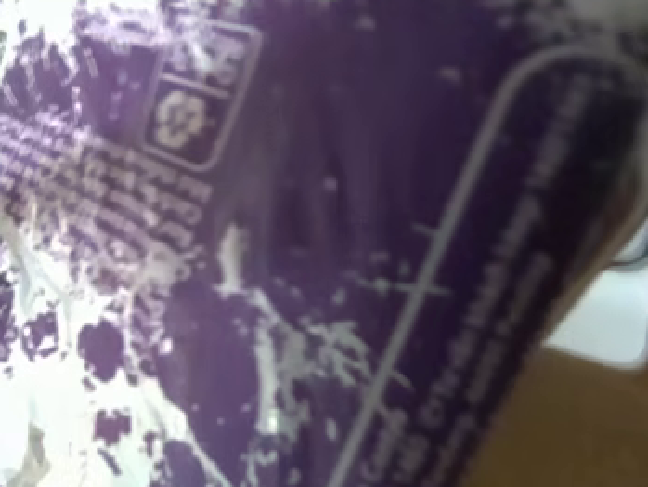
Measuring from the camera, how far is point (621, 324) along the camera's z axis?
380mm

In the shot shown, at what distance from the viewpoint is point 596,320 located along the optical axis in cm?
38.8

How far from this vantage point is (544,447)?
37.8cm

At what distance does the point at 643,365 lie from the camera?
0.400 metres

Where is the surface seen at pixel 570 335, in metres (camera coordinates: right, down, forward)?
(0.151, 0.058, 0.410)

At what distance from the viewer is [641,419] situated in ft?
1.238

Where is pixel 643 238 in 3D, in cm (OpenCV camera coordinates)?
(17.7, -0.3, 37.8)

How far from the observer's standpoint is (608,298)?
373 millimetres

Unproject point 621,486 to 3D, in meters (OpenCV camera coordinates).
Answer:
(0.156, 0.130, 0.354)

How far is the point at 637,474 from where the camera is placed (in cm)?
35.6

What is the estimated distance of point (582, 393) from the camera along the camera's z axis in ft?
1.301

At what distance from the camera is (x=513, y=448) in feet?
1.252
